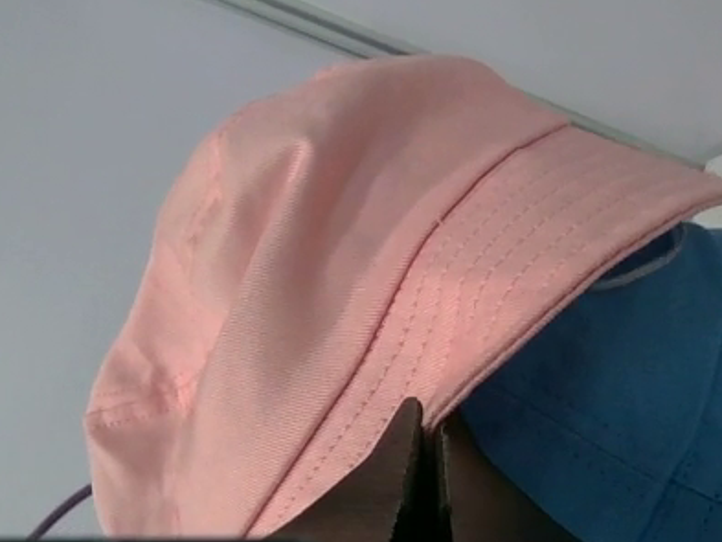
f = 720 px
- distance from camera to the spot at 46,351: 78.1 centimeters
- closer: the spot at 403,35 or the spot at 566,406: The spot at 566,406
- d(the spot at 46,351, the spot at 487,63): 57.9 centimeters
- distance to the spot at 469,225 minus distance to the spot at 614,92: -65.7 centimeters
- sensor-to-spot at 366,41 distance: 86.9 centimeters
